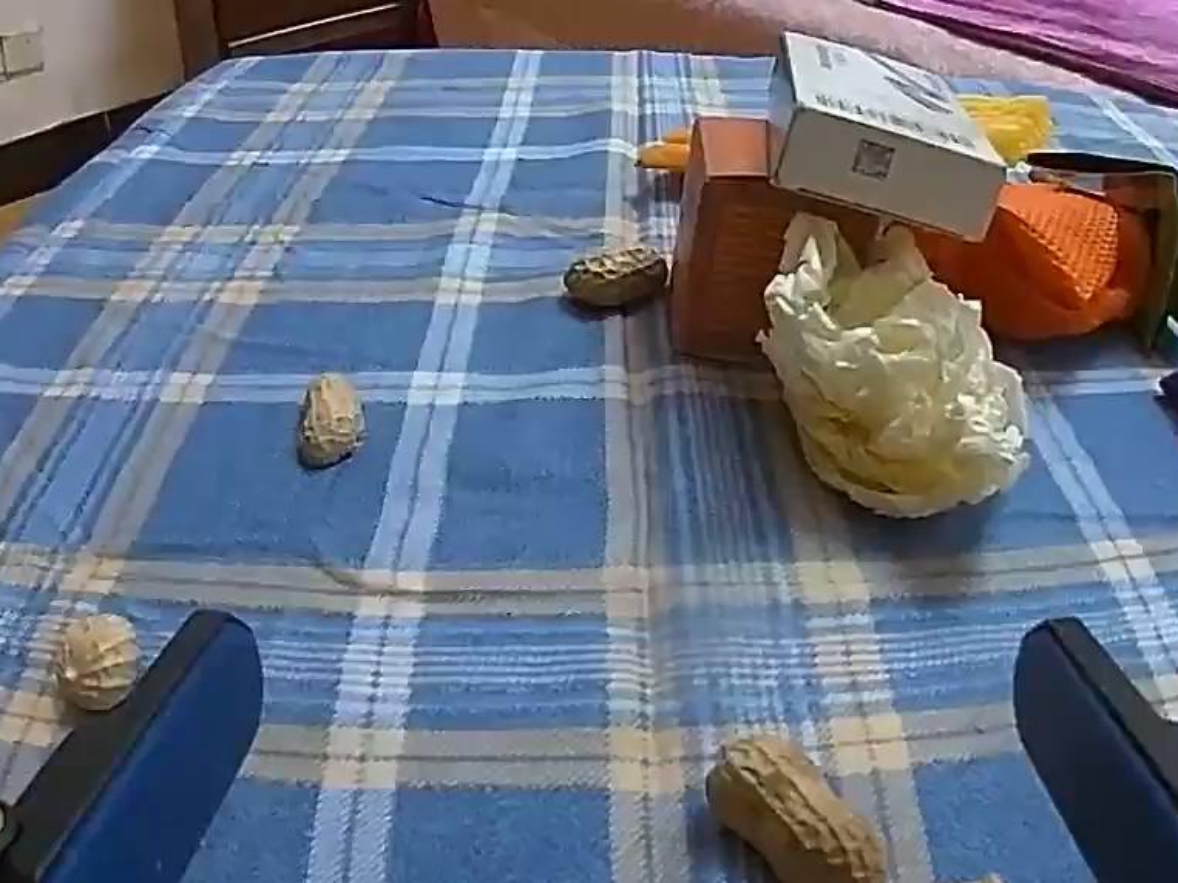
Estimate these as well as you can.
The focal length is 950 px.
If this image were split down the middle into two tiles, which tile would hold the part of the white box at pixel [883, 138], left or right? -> right
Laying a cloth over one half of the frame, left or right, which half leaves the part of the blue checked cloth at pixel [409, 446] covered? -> left
